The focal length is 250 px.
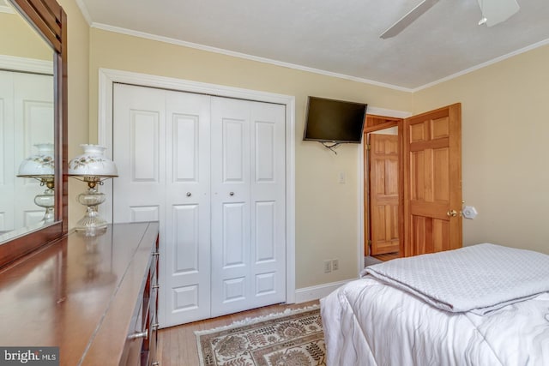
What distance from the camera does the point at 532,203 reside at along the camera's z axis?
204cm

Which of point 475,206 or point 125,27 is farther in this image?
point 475,206

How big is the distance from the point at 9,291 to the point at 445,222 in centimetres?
301

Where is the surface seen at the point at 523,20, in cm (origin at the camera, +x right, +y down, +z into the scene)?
(172, -112, 171)

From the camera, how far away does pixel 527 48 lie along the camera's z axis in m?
2.06

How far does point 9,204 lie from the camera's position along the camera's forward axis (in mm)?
833

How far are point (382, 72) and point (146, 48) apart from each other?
220cm

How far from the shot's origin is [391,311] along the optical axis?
107 cm

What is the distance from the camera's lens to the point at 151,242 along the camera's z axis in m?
1.17

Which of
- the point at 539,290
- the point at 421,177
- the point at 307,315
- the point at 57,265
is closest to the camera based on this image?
the point at 57,265

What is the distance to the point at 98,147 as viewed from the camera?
1341 mm

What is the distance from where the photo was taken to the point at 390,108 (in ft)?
9.65

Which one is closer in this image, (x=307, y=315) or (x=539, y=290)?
(x=539, y=290)

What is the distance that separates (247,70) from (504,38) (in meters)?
2.07

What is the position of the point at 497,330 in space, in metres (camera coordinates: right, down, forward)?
(0.76, 0.50, 0.85)

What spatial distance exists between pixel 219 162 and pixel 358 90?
1.74 m

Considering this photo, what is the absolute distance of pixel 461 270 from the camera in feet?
4.16

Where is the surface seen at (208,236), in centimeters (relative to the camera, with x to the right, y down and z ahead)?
(-58, 47, 218)

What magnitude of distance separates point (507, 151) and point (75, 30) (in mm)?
3391

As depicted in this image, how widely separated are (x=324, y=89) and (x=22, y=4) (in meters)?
2.23

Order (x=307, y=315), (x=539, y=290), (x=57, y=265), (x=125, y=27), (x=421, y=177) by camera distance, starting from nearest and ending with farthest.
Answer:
1. (x=57, y=265)
2. (x=539, y=290)
3. (x=125, y=27)
4. (x=307, y=315)
5. (x=421, y=177)

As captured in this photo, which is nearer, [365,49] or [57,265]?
[57,265]

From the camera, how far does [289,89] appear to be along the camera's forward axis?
2430mm
